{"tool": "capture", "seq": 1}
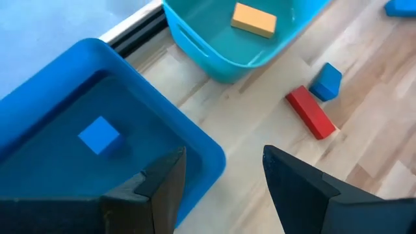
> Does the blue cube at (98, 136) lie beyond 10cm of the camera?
yes
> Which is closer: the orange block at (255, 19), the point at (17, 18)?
orange block at (255, 19)
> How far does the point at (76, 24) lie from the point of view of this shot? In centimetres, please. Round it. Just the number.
113
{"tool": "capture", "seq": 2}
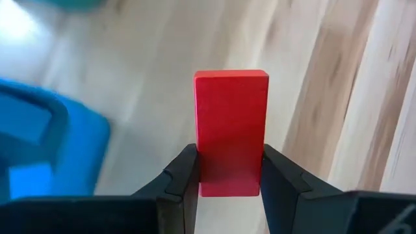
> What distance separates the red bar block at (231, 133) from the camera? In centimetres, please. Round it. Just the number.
9
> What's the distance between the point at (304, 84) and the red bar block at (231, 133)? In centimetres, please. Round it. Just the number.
13
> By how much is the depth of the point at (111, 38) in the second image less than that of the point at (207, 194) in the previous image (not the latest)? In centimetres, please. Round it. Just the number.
6
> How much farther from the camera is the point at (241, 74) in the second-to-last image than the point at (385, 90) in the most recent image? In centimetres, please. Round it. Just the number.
5
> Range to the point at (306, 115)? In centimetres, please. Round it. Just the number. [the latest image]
18
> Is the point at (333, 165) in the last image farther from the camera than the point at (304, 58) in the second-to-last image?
no
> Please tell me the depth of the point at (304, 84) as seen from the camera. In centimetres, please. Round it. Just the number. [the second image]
18
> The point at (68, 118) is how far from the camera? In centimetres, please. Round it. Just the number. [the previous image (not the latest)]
24
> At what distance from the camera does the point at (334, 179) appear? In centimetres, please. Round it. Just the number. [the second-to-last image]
7
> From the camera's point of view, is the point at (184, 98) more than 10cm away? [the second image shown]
yes
